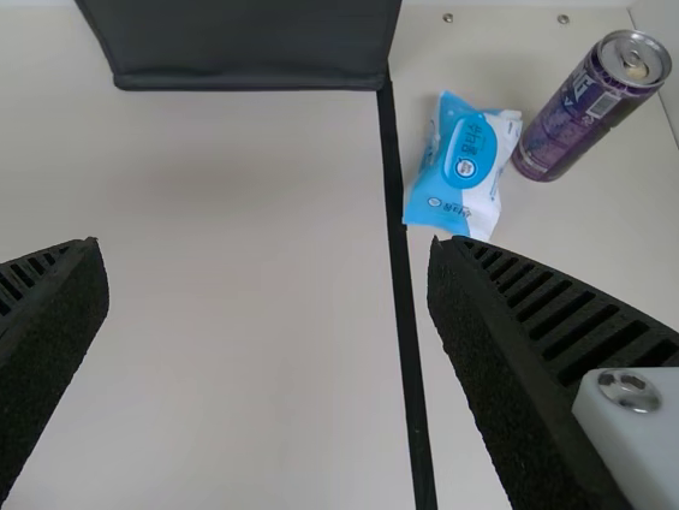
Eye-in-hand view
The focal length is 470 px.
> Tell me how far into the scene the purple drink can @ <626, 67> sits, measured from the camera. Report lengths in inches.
14.0 inches.
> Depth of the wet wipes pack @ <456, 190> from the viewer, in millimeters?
424 millimeters.
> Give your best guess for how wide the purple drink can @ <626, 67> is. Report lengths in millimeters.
53 millimeters.
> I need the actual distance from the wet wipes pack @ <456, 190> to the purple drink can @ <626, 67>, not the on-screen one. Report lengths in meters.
0.156 meters.
